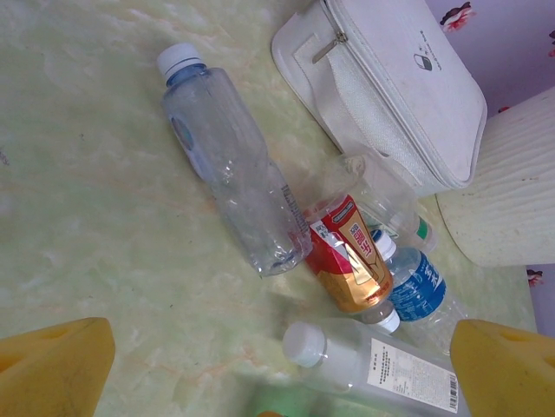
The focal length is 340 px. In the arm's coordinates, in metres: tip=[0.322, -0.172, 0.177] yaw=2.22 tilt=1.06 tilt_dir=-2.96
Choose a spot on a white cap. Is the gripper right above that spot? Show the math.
White cap: pixel (303, 347)
Spot straight below the gripper: (124, 329)
Offset right in the picture ≈ 0.113 m
Offset up in the picture ≈ -0.009 m
Picture right, in the arm's axes = (cos(yaw), sin(yaw)) = (cos(2.22), sin(2.22)) = (-0.605, 0.797)
Picture up, in the arm's axes = (-sin(yaw), cos(yaw)) = (-0.797, -0.605)
Move = offset right × picture right + offset up × picture up = 0.113 × (-0.605, 0.797) + (-0.009) × (-0.797, -0.605) = (-0.061, 0.096) m
Goal = tip + move = (0.322, -0.172) + (-0.061, 0.096) = (0.261, -0.076) m
Length of the move = √((-0.061)² + 0.096²) = 0.114 m
Lined up (within 0.02 m)? 0.114 ≥ 0.02, so no
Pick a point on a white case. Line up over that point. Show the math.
White case: pixel (375, 69)
Spot straight below the gripper: (124, 329)
Offset right in the picture ≈ 0.152 m
Offset up in the picture ≈ 0.226 m
Picture right, in the arm's axes = (cos(yaw), sin(yaw)) = (cos(2.22), sin(2.22)) = (-0.605, 0.797)
Picture up, in the arm's axes = (-sin(yaw), cos(yaw)) = (-0.797, -0.605)
Move = offset right × picture right + offset up × picture up = 0.152 × (-0.605, 0.797) + 0.226 × (-0.797, -0.605) = (-0.272, -0.016) m
Goal = tip + move = (0.322, -0.172) + (-0.272, -0.016) = (0.050, -0.188) m
Length of the move = √((-0.272)² + (-0.016)²) = 0.272 m
Already lined up (within 0.02 m)? 0.272 ≥ 0.02, so no
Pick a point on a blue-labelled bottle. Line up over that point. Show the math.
Blue-labelled bottle: pixel (218, 134)
Spot straight below the gripper: (124, 329)
Offset right in the picture ≈ 0.027 m
Offset up in the picture ≈ 0.126 m
Picture right, in the arm's axes = (cos(yaw), sin(yaw)) = (cos(2.22), sin(2.22)) = (-0.605, 0.797)
Picture up, in the arm's axes = (-sin(yaw), cos(yaw)) = (-0.797, -0.605)
Move = offset right × picture right + offset up × picture up = 0.027 × (-0.605, 0.797) + 0.126 × (-0.797, -0.605) = (-0.117, -0.055) m
Goal = tip + move = (0.322, -0.172) + (-0.117, -0.055) = (0.205, -0.227) m
Length of the move = √((-0.117)² + (-0.055)²) = 0.129 m
Already lined up (within 0.02 m)? 0.129 ≥ 0.02, so no
